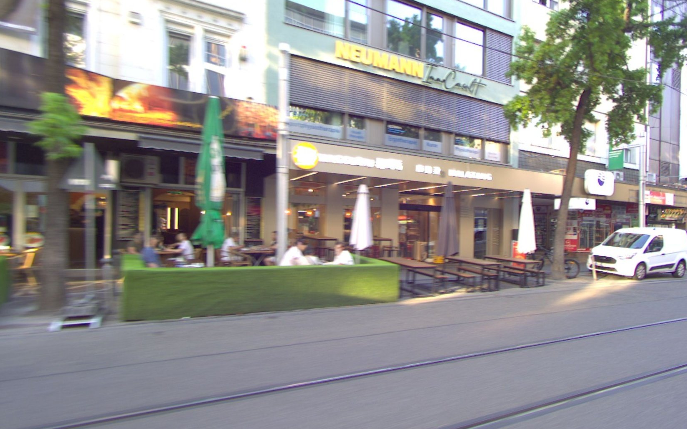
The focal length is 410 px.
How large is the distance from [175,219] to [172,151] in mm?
16169

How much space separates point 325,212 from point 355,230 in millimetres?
4798

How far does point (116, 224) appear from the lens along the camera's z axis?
451 inches

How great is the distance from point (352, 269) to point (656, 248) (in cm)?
1293

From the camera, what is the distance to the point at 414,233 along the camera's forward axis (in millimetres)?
17096

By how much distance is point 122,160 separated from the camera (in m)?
11.1

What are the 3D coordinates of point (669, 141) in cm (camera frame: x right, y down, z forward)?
(2061, -445, 2522)

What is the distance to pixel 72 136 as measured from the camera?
277 inches

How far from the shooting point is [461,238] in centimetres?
1723

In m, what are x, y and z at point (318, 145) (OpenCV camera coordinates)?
(-0.68, -1.87, 11.65)

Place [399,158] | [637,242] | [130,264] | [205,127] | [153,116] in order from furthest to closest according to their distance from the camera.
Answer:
[637,242] > [399,158] > [153,116] > [205,127] > [130,264]

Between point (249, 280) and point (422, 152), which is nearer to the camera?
point (249, 280)

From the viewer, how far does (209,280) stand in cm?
747

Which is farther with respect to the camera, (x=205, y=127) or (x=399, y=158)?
(x=399, y=158)

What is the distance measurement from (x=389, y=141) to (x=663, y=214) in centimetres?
2032

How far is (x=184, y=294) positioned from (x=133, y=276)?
86 centimetres

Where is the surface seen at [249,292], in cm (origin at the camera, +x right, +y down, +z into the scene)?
(-177, 142, 781)

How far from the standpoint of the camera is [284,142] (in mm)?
10725

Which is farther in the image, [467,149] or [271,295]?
[467,149]

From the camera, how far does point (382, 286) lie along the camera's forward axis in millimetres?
9156

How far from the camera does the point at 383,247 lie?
15.5 metres

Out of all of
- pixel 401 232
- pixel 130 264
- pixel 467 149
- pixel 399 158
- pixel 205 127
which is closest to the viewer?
pixel 130 264

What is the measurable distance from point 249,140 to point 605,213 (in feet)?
67.2
